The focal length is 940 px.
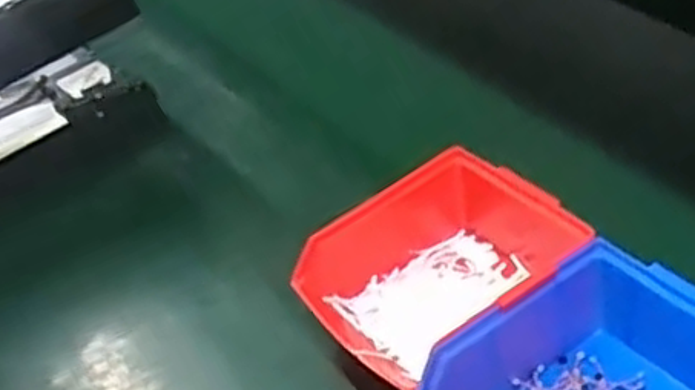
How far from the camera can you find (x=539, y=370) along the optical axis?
50.3 cm

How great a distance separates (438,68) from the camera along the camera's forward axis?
74.5cm

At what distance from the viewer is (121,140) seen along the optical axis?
29.62 inches

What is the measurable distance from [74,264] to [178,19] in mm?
302

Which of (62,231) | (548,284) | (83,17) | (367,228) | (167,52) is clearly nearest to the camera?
(548,284)

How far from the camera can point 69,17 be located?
0.64 meters

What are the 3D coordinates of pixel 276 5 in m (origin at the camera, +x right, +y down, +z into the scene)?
(-0.065, -0.176, 0.899)

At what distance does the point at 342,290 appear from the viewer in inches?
22.08

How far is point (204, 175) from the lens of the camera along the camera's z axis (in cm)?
73.3

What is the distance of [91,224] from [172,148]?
0.09 meters

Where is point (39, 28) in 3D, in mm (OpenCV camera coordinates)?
(-199, -107, 633)

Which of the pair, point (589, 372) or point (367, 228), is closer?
point (589, 372)

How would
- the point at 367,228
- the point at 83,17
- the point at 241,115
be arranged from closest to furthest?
the point at 367,228, the point at 83,17, the point at 241,115

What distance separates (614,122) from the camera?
3.669 feet

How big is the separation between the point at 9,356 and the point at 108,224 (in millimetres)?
126

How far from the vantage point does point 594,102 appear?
1.13 meters

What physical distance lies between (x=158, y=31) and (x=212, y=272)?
327mm

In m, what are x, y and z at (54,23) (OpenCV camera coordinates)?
(-0.190, -0.111, 0.636)

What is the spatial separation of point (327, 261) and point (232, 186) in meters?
0.20

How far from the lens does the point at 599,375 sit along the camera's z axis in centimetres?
49.9

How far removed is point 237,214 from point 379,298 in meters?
0.17

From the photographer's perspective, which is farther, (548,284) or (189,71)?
(189,71)
